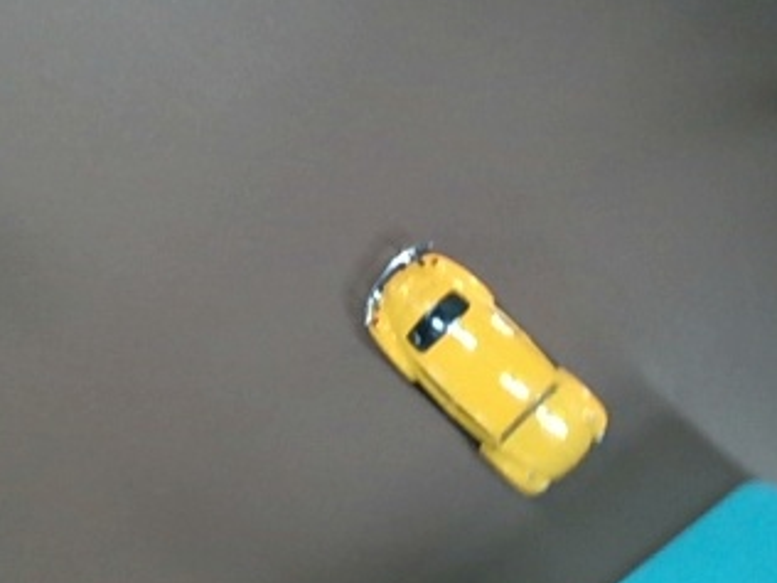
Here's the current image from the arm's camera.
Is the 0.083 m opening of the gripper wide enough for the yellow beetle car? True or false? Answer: True
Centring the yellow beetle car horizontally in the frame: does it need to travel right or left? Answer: left
